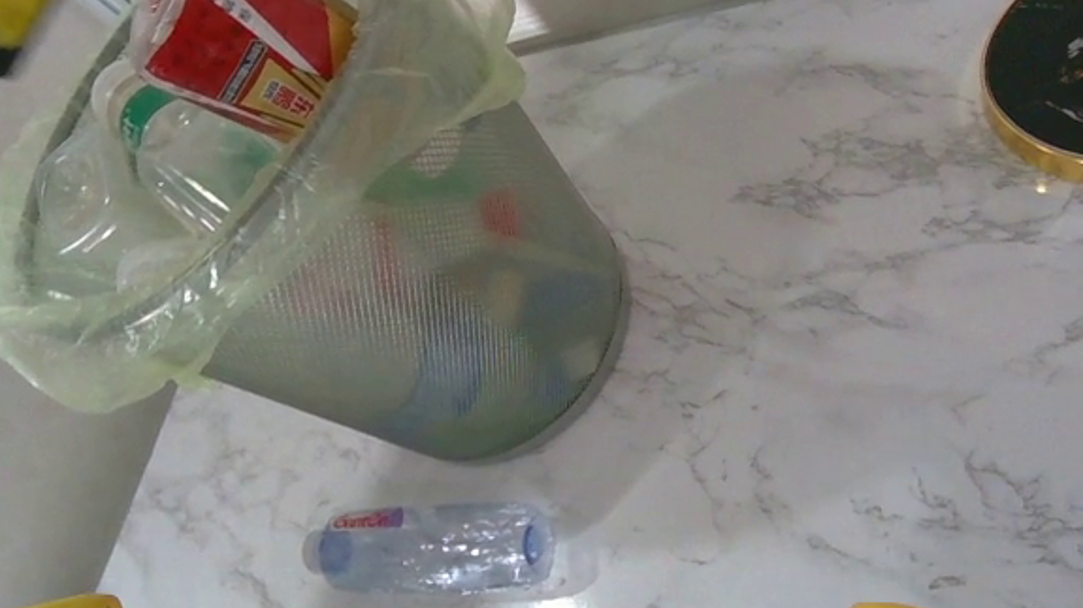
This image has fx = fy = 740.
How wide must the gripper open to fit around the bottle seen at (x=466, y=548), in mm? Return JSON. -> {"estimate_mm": 52}
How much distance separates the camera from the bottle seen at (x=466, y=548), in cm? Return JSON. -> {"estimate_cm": 45}
